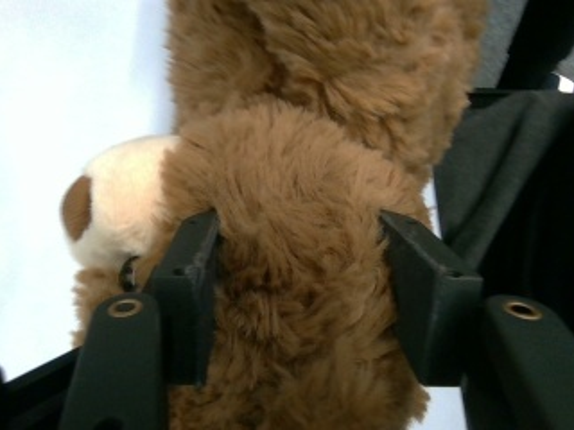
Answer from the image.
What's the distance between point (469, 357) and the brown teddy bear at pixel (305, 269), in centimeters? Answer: 3.6
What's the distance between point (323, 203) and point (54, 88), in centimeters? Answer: 22.3
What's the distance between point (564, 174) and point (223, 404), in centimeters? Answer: 28.7
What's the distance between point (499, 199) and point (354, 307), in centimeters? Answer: 26.9
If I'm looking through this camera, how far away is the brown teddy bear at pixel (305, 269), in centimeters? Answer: 9.0
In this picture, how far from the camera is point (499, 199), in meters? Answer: 0.309
